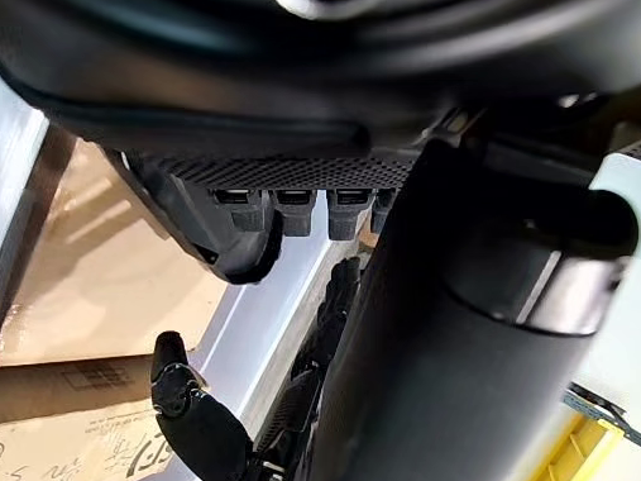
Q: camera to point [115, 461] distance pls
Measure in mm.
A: 399 mm
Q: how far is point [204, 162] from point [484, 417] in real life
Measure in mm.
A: 70 mm
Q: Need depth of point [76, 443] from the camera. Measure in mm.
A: 349 mm
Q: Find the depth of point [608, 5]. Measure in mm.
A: 39 mm
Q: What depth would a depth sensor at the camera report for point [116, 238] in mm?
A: 327 mm
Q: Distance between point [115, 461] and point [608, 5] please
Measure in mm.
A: 509 mm
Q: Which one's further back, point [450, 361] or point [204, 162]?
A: point [204, 162]
